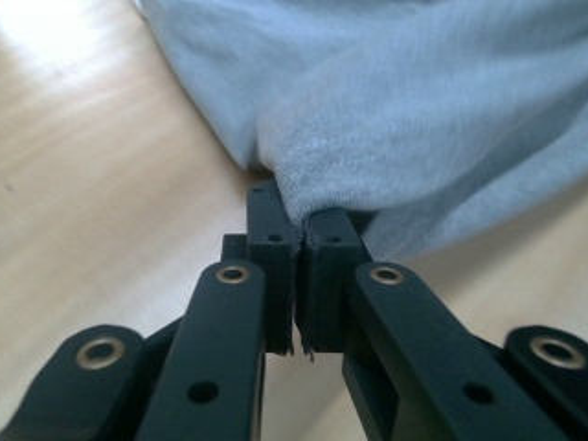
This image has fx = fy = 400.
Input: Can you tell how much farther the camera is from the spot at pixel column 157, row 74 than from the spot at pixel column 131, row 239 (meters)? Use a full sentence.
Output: The front-to-back separation from the spot at pixel column 131, row 239 back to the spot at pixel column 157, row 74 is 0.050 metres.
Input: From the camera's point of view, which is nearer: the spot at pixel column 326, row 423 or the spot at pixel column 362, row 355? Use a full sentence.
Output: Between the spot at pixel column 326, row 423 and the spot at pixel column 362, row 355, the one that comes first in depth is the spot at pixel column 362, row 355.
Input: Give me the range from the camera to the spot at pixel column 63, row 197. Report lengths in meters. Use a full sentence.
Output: The range from the camera to the spot at pixel column 63, row 197 is 0.185 metres.
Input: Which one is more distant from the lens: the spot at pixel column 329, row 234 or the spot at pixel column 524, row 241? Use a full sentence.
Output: Given the spot at pixel column 329, row 234 and the spot at pixel column 524, row 241, the farther one from the lens is the spot at pixel column 524, row 241.
